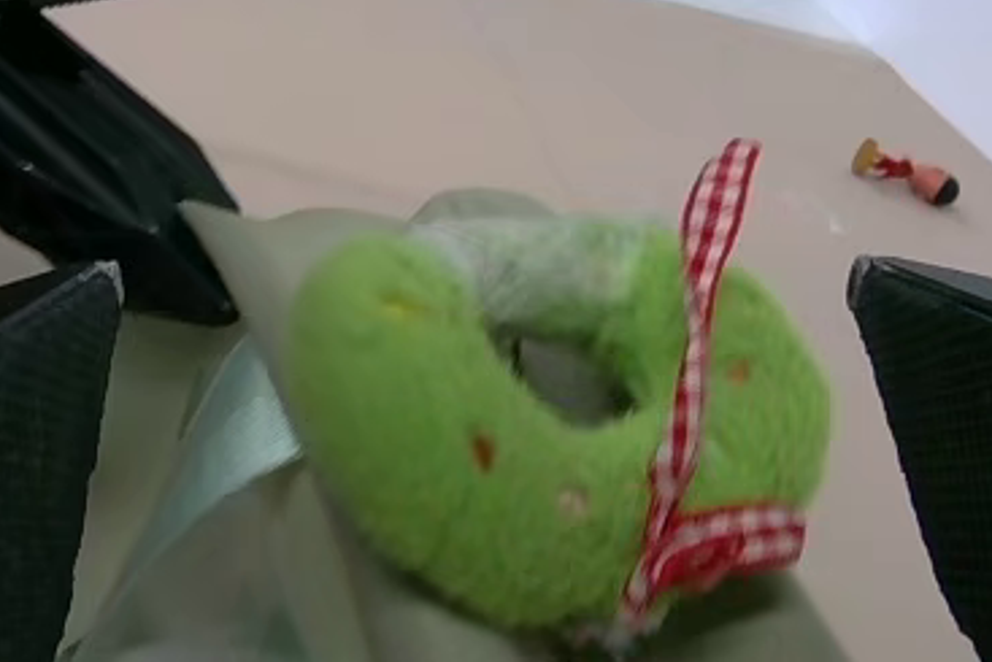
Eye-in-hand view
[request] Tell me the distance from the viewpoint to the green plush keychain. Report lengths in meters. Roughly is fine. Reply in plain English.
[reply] The depth is 0.11 m.
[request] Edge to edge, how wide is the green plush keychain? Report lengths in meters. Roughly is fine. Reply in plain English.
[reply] It's about 0.06 m across.
